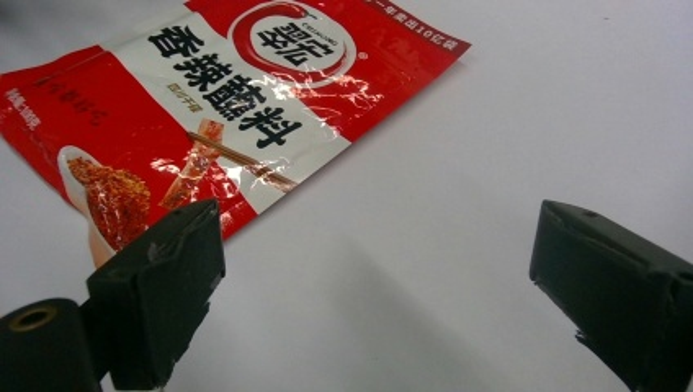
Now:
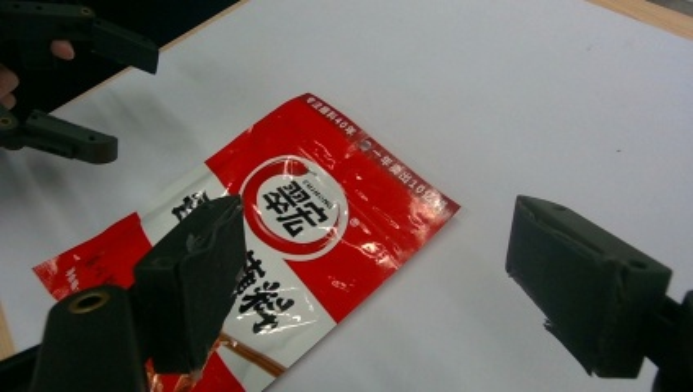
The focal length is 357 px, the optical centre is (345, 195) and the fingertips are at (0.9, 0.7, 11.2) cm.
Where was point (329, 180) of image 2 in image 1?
[331, 23]
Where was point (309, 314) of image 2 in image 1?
[318, 135]
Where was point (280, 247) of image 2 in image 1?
[281, 75]
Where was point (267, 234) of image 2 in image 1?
[265, 64]
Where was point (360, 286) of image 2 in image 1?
[371, 111]
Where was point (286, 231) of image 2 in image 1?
[288, 61]
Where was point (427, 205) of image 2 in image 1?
[436, 46]
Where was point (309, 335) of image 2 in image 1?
[320, 153]
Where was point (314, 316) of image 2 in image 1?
[324, 136]
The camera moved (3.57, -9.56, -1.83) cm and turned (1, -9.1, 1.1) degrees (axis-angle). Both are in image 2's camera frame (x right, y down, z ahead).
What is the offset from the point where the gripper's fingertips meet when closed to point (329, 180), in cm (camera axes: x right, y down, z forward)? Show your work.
In image 1: (331, 23)
Lens distortion: small
Corrected for the turn = (331, 23) rotated by (-1, 9.1, -1.1) degrees = (385, 29)
Parallax in y = 29 − 180 = -151 px
Pixels from centre = 29 − 195 = -166 px
Depth = (focal length × move down − pixels from centre × move ahead) ÷ parallax = (357 × (-9.56) − (-166) × (-1.83)) ÷ (-151) = (-3412.92 − 303.78) ÷ (-151) = -3716.7 ÷ (-151) = 24.6 cm
Right of the camera = (x − centre x) × depth ÷ focal length = (329 − 345) × 24.6 ÷ 357 = -1.1 cm
Down from the camera = (y − centre y) × depth ÷ focal length = (180 − 195) × 24.6 ÷ 357 = -1.0 cm
From the fingertips = (right, down, depth) − fingertips = (-1.1, -1.0, 24.6) − (0.9, 0.7, 11.2) = (-2.0, -1.7, 13.4) cm
Would closing now pinch that exact spot? no
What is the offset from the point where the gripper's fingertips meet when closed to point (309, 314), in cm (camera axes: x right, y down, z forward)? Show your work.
In image 1: (318, 135)
Lens distortion: small
Corrected for the turn = (318, 135) rotated by (-1, 9.1, -1.1) degrees = (374, 141)
Parallax in y = 141 − 314 = -173 px
Pixels from centre = 141 − 195 = -54 px
Depth = (focal length × move down − pixels from centre × move ahead) ÷ parallax = (357 × (-9.56) − (-54) × (-1.83)) ÷ (-173) = (-3412.92 − 98.82) ÷ (-173) = -3511.74 ÷ (-173) = 20.3 cm
Right of the camera = (x − centre x) × depth ÷ focal length = (309 − 345) × 20.3 ÷ 357 = -2.0 cm
Down from the camera = (y − centre y) × depth ÷ focal length = (314 − 195) × 20.3 ÷ 357 = 6.8 cm
From the fingertips = (right, down, depth) − fingertips = (-2.0, 6.8, 20.3) − (0.9, 0.7, 11.2) = (-2.9, 6.1, 9.1) cm
Would closing now pinch that exact spot? no
